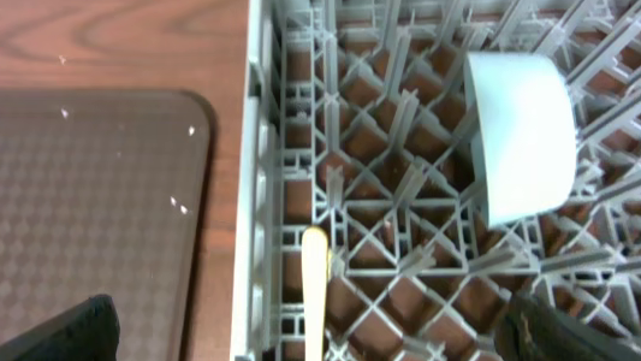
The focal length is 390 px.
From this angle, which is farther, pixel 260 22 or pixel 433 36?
pixel 433 36

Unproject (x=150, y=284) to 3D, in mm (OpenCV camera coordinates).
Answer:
(-142, 87, 318)

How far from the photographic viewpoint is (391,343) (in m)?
0.30

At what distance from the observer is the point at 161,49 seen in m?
0.40

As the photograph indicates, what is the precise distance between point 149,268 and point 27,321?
0.11 metres

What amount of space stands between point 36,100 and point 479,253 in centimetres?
43.8

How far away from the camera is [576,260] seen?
0.26 metres

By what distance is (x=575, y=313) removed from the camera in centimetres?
29.4

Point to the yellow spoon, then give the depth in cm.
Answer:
(315,295), 28.7 cm

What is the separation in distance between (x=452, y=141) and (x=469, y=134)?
2.2 cm

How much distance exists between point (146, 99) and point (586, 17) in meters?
0.41

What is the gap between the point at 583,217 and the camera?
31.0 cm

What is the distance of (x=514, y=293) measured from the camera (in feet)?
0.98

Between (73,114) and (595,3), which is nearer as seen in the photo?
(595,3)

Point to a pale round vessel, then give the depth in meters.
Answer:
[520, 132], 0.221 meters

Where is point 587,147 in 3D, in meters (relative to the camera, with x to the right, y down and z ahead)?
(0.218, -0.027, 0.327)

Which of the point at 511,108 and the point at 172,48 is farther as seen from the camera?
the point at 172,48

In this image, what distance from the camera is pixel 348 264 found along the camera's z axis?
1.000 feet

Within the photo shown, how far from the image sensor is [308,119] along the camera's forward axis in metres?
0.35
